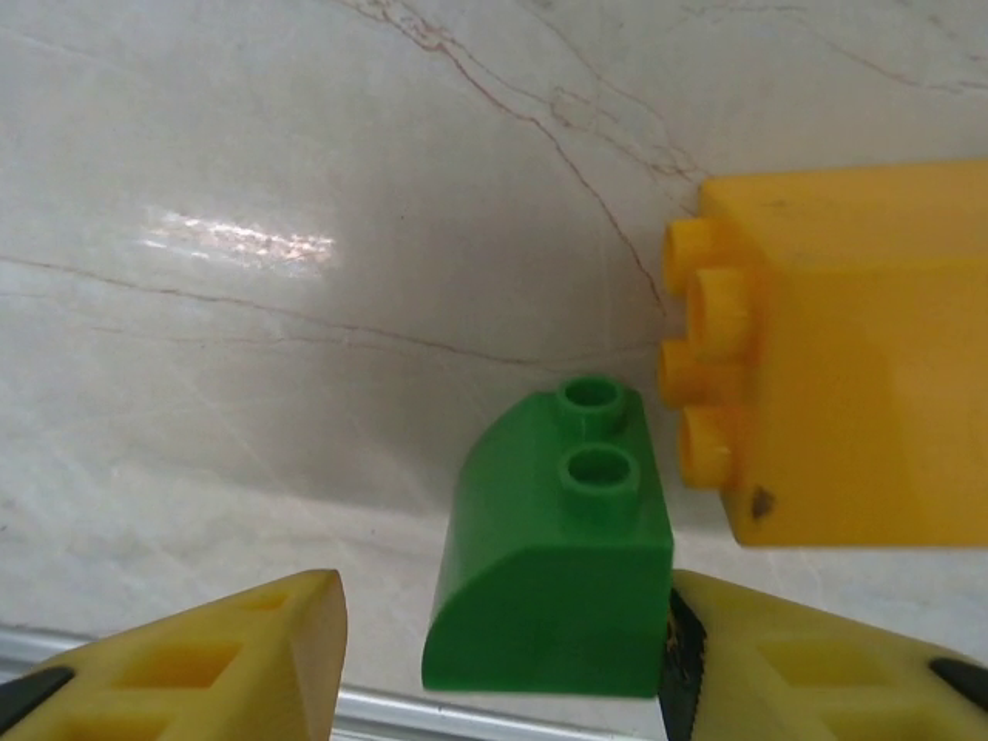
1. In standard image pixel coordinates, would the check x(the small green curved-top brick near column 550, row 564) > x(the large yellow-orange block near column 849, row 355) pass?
No.
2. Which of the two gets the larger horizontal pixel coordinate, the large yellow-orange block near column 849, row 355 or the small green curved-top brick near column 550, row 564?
The large yellow-orange block.
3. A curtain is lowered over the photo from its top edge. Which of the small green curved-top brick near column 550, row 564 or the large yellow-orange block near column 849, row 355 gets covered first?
The large yellow-orange block.
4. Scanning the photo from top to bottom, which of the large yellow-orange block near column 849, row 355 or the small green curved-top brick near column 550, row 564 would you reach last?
The small green curved-top brick.
